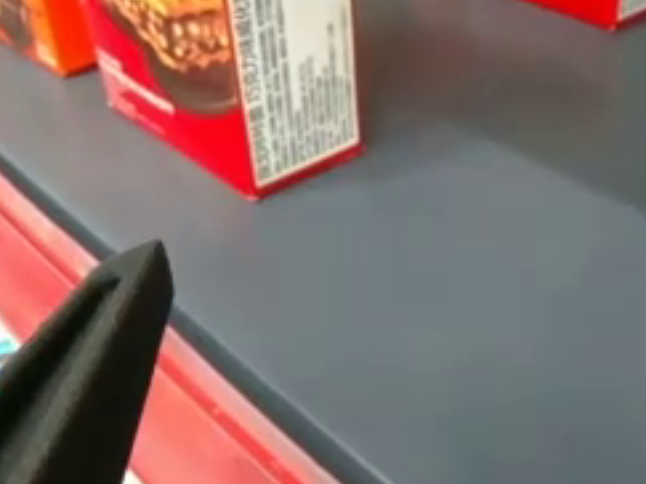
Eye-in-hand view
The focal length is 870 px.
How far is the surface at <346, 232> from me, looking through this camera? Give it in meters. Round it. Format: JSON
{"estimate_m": 0.25}

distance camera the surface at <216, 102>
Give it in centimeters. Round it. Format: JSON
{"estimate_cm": 25}

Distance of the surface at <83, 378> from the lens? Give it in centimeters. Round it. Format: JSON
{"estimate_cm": 10}

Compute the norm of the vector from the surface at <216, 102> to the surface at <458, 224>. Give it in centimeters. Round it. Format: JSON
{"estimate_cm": 8}

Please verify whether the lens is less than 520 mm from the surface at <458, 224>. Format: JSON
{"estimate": true}

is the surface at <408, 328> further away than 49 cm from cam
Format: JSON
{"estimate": false}

